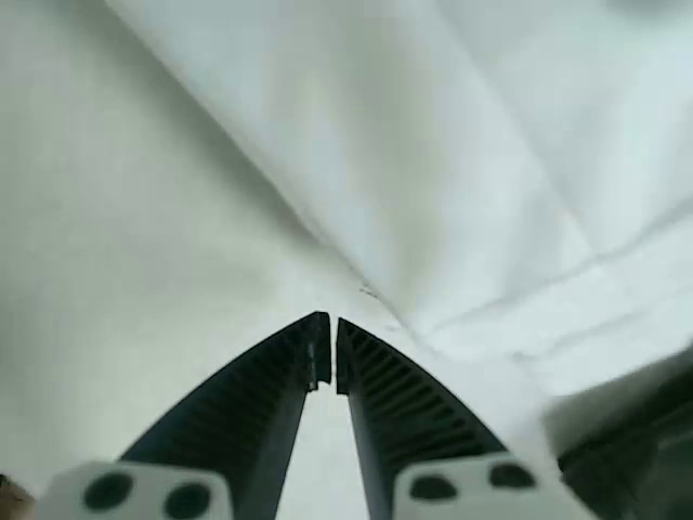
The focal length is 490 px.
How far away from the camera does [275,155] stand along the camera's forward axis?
0.13 m

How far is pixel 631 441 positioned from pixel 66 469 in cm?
17.5

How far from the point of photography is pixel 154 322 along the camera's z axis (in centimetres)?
14.0

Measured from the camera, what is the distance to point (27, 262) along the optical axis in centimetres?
13.1

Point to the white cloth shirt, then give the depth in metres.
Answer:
(455, 163), 0.132 metres

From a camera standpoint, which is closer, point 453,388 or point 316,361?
point 316,361

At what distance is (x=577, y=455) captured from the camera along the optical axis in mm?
159

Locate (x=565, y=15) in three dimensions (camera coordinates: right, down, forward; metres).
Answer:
(0.052, -0.061, 0.122)

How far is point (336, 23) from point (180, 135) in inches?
1.88

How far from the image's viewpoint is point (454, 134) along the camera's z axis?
0.13 metres

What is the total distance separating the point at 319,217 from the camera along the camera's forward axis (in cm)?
13.4

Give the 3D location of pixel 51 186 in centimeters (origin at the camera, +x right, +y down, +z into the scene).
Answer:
(-7.8, -1.9, 12.6)

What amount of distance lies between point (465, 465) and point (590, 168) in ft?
0.31

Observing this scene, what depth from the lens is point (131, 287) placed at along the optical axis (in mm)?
136

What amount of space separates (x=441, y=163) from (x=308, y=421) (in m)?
0.09

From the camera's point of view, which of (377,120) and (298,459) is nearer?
(377,120)

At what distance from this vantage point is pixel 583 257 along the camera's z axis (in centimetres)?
14.4
